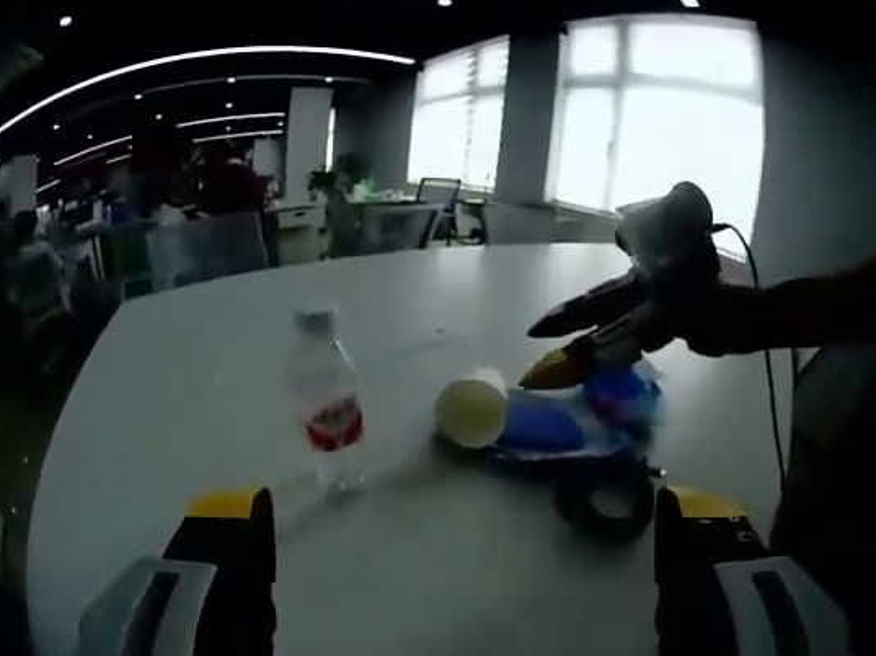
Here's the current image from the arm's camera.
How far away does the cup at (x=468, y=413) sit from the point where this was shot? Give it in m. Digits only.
0.330
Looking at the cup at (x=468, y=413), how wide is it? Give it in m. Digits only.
0.071
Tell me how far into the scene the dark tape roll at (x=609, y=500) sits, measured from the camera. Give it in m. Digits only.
0.291
